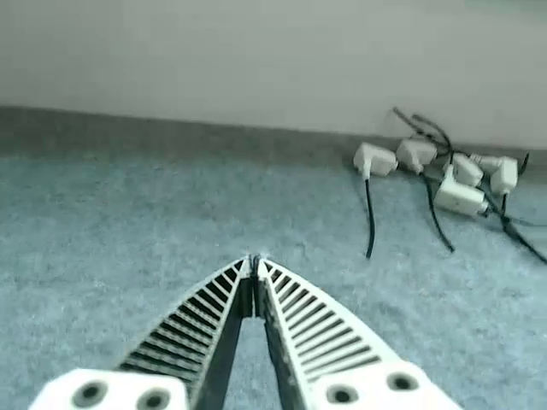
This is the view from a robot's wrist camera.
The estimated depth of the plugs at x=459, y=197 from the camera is 18in.
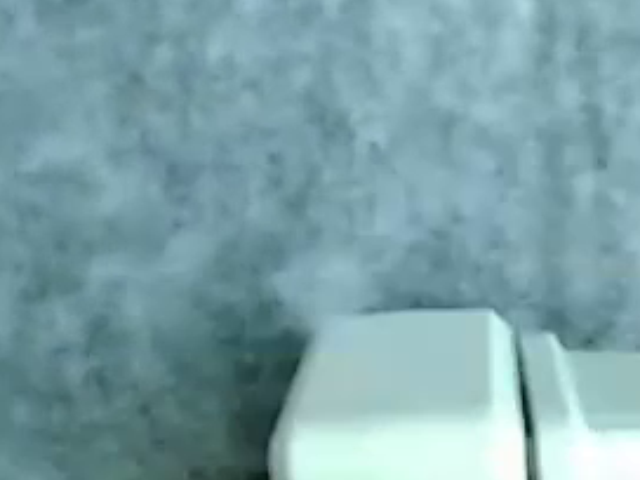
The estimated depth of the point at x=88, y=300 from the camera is 4in.
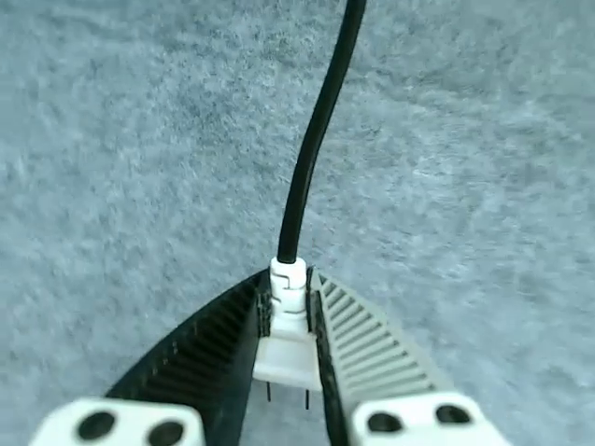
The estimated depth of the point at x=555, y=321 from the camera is 6in.
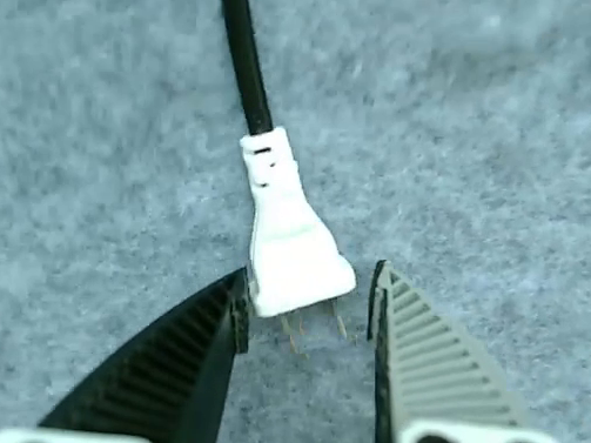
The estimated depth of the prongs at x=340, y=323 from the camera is 5in.
